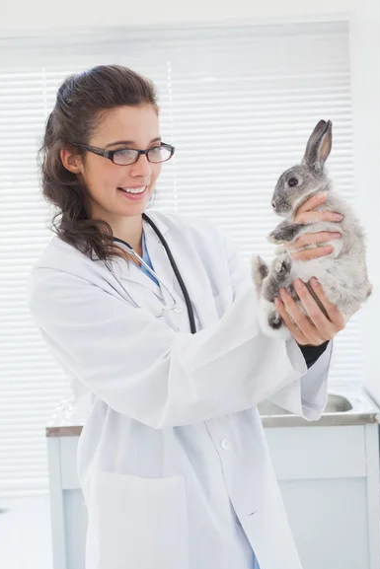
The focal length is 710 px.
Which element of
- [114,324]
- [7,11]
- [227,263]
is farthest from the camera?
[7,11]

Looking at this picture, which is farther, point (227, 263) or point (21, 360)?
point (21, 360)

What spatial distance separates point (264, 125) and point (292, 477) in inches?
59.9

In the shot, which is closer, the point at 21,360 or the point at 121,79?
the point at 121,79

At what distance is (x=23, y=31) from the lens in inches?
112

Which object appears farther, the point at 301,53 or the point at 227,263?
the point at 301,53

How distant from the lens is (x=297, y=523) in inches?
98.1

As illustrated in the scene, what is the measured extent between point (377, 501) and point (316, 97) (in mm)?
1696

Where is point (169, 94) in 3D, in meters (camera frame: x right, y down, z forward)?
(-0.09, -0.83, 3.09)

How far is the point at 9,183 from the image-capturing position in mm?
3143

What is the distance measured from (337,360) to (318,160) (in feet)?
6.97

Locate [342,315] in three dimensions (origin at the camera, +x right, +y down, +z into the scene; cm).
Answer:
(23, 5, 108)

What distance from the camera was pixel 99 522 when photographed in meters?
1.48

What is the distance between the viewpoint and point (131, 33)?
3.04 m

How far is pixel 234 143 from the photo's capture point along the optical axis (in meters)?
3.11

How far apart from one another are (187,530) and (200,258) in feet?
2.03

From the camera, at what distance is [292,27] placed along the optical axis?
3030 millimetres

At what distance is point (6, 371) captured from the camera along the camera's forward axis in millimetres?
3182

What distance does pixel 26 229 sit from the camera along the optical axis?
3148 millimetres

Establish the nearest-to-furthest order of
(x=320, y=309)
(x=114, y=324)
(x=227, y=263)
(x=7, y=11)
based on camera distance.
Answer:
(x=320, y=309), (x=114, y=324), (x=227, y=263), (x=7, y=11)

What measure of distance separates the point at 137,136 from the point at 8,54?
6.11 feet

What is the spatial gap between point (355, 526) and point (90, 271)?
155 cm

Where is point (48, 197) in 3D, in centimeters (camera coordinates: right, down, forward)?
(-33, -20, 163)
